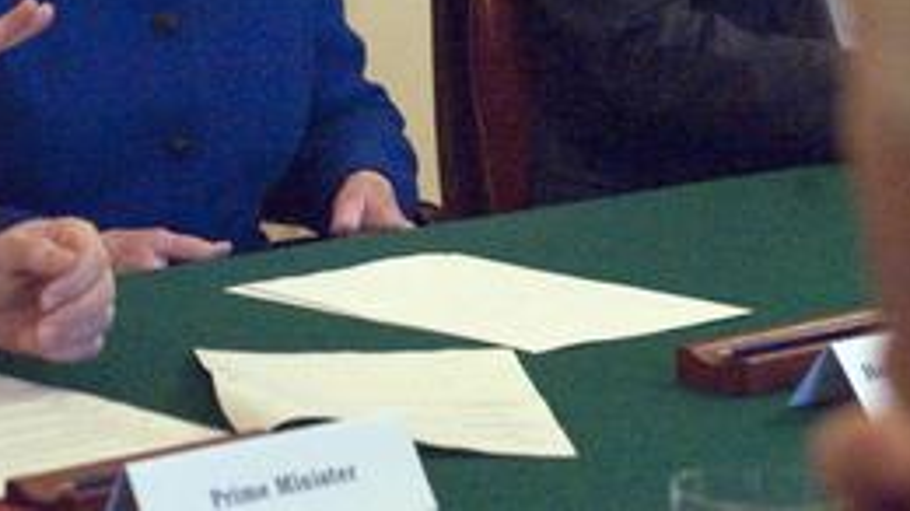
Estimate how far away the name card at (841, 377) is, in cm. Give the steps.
Edge pixels: (790, 397), (893, 397)
Physical size ≈ 6.9 cm
Size in the image = 893 - 790 = 103 px
Focal length ≈ 3420 px
Depth = focal length × physical size / size in the image = 3420 × 6.9 / 103 = 229.1 cm
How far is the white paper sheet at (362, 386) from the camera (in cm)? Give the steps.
Edge pixels: (216, 404), (549, 404)
Physical size ≈ 22.8 cm
Size in the image = 549 - 216 = 333 px
Depth = focal length × physical size / size in the image = 3420 × 22.8 / 333 = 234.2 cm
